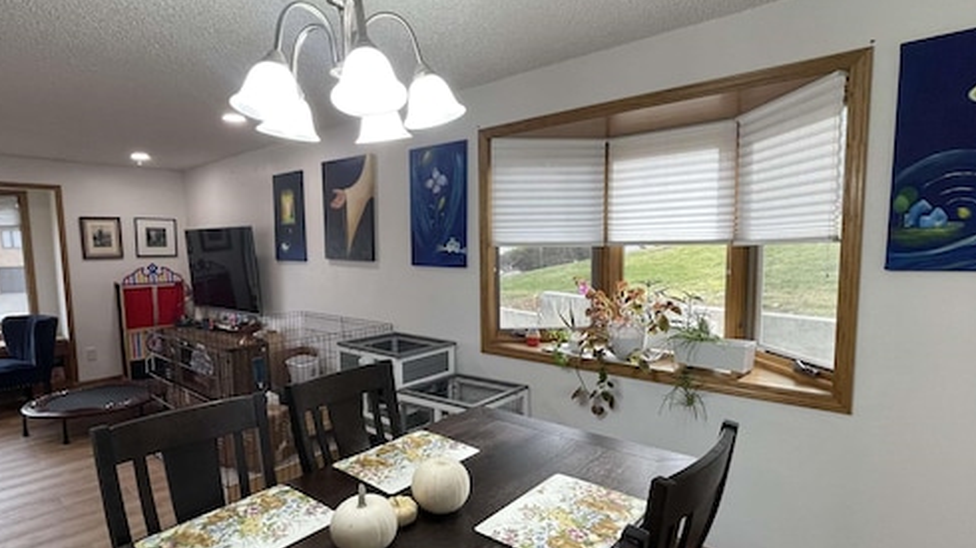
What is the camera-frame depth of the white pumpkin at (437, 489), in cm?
126.9
